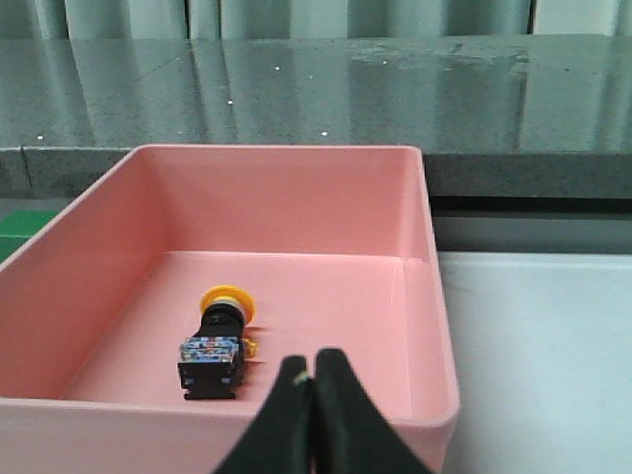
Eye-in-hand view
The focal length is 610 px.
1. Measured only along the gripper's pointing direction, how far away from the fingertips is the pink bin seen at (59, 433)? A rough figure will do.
Estimated 4 inches.
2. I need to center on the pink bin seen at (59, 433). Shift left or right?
Left, I think.
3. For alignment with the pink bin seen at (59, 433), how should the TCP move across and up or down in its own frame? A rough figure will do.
It's 4 inches to the left and 3 inches down.
